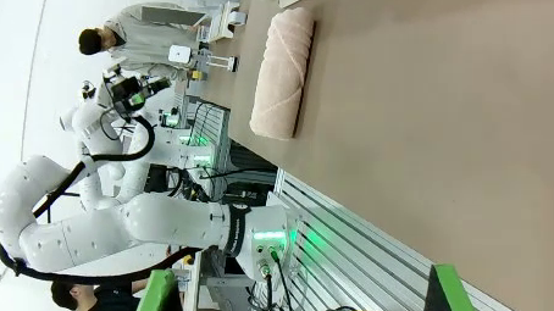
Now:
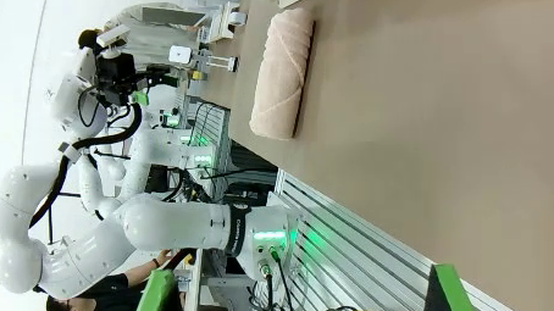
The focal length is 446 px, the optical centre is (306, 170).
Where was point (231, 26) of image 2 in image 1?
[231, 25]
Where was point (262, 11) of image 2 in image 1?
[263, 11]
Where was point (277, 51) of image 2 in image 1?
[278, 51]
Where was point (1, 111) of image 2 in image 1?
[1, 110]
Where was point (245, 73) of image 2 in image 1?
[245, 73]
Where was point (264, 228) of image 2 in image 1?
[263, 228]
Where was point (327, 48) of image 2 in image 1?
[328, 48]
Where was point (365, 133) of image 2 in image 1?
[365, 133]
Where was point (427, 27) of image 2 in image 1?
[428, 27]
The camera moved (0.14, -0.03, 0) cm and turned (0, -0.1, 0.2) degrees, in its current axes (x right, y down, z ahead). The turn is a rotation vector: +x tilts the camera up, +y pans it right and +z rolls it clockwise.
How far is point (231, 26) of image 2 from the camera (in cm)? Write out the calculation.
Match in image 1: (231, 25)
Lens distortion: too large to triangulate
Estimated depth: about 217.3 cm
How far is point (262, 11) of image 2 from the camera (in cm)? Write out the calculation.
Match in image 1: (263, 11)
Lens distortion: too large to triangulate
Estimated depth: about 100.8 cm
